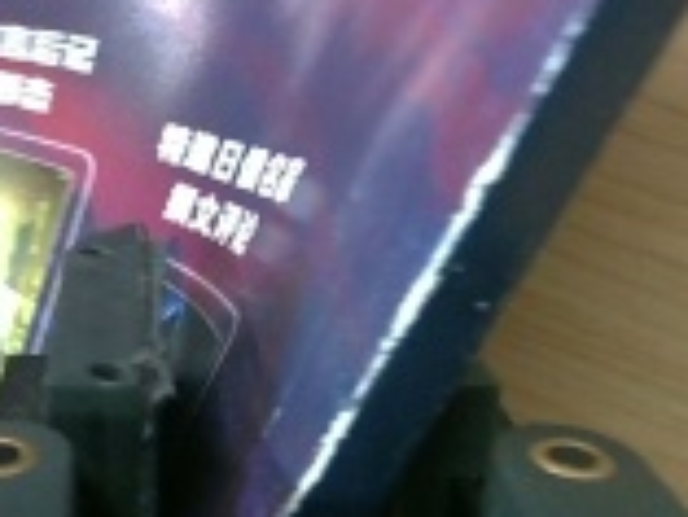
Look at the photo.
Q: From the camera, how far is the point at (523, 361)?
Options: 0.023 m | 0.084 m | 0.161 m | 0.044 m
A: 0.161 m
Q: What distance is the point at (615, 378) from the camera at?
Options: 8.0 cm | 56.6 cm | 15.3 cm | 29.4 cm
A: 15.3 cm
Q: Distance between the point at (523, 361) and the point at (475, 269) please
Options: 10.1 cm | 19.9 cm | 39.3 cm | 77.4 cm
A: 10.1 cm
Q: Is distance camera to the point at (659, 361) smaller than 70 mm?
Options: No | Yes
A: No
